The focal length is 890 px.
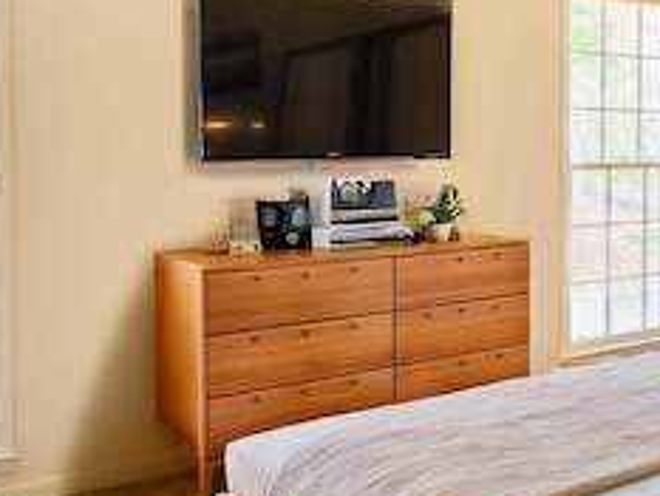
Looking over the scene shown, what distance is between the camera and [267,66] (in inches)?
144

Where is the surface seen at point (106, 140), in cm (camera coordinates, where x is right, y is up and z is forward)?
(-84, 43, 352)

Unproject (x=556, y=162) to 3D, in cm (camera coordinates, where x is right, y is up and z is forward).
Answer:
(118, 44, 450)

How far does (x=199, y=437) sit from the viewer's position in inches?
129

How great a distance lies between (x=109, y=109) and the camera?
11.5 ft

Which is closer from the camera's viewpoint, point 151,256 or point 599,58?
point 151,256

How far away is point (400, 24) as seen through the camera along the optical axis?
3.94 metres

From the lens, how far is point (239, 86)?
3624 millimetres

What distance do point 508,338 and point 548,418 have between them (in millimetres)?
1575

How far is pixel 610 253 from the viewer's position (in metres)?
4.80

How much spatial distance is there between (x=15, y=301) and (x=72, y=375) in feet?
1.17

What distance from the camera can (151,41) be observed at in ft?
11.6

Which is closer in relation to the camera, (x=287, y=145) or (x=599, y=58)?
(x=287, y=145)

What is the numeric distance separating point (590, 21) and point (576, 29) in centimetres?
12

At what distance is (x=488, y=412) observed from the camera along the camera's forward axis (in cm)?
235

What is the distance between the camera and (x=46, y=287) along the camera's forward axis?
3.49 m

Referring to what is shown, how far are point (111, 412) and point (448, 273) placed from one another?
1.42 meters

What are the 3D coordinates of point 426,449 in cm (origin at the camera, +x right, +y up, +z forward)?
(23, -45, 208)

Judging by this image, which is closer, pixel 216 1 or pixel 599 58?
pixel 216 1

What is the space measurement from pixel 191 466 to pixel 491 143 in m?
1.99

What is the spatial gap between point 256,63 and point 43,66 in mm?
797
